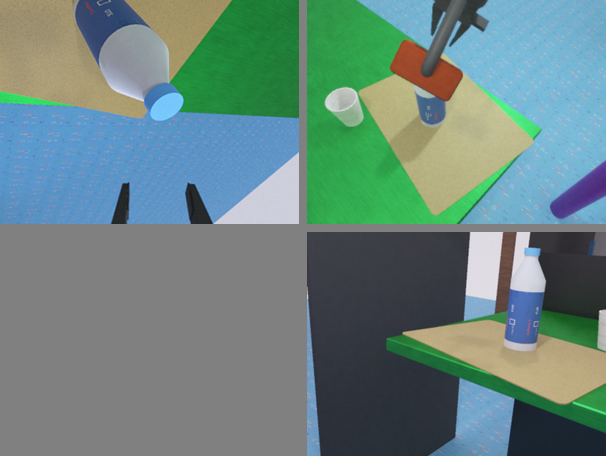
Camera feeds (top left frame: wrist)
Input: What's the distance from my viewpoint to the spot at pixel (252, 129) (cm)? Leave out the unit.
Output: 265.0
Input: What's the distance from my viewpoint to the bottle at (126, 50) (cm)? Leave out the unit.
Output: 20.1
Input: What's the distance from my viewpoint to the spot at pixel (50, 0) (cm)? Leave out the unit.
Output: 28.0
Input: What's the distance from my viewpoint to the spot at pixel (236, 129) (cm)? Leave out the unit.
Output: 246.4
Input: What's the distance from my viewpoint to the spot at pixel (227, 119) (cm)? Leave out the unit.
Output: 223.5
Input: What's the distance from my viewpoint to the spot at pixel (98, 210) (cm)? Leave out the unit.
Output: 240.7
